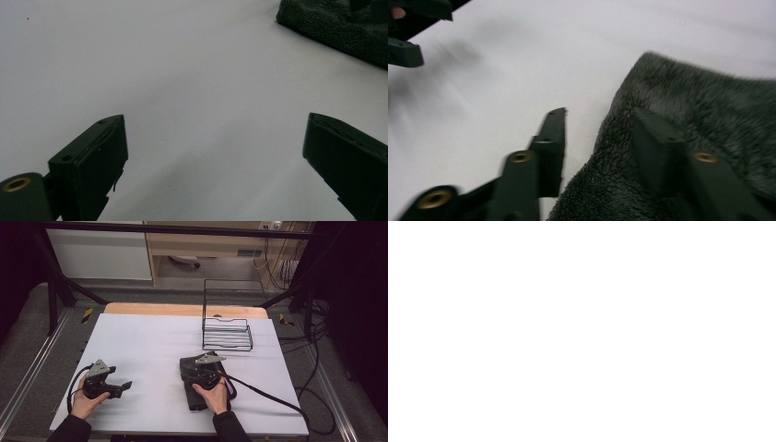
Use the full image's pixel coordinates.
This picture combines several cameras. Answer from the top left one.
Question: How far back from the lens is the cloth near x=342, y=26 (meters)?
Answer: approximately 0.212 m

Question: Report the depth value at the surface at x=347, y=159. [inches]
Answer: approximately 2.7 in

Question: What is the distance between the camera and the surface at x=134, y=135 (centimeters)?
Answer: approximately 14.9 cm

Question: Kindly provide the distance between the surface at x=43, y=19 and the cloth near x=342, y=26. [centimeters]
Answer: approximately 32.9 cm

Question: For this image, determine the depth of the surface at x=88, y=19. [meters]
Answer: approximately 0.233 m

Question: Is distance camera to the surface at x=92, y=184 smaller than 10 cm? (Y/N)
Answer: Y

